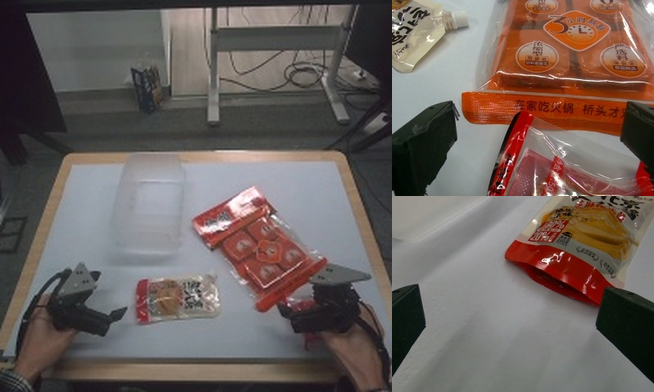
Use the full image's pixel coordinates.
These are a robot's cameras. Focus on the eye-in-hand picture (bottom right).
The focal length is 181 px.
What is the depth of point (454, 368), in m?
0.111
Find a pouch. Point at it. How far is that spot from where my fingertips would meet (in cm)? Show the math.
Where the fingertips would meet: at (514, 306), depth: about 11.2 cm
Pouch: at (571, 269), depth: about 12.5 cm
Forward = object depth - fingertip depth = 12.5 - 11.2 = 1.3 cm
Right of the fingertips: about 4.1 cm
Down from the fingertips: about -2.5 cm
Total distance = sqrt(forward^2 + right^2 + down^2) = sqrt(1.3^2 + 4.1^2 + (-2.5)^2) = 5.0 cm
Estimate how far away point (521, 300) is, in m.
0.133
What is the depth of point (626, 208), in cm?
16.2
